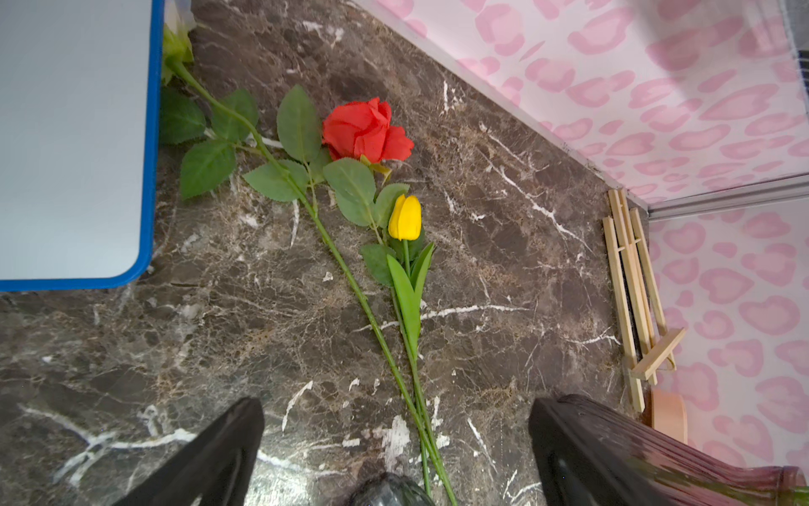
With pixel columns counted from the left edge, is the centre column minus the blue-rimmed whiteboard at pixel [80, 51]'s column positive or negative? positive
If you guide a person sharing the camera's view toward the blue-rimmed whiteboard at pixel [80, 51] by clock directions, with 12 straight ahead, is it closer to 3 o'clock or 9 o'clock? 9 o'clock
